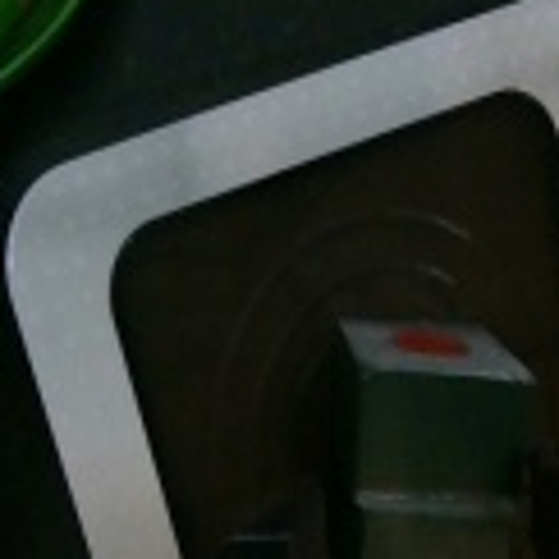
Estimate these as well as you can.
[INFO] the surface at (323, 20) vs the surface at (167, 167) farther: surface at (323, 20)
